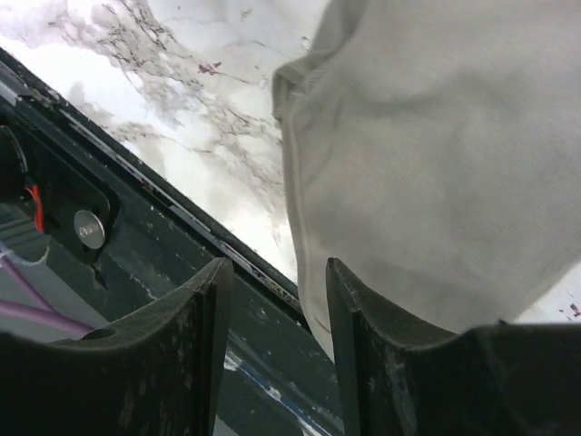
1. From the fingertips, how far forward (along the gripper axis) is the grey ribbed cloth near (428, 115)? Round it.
about 2 in
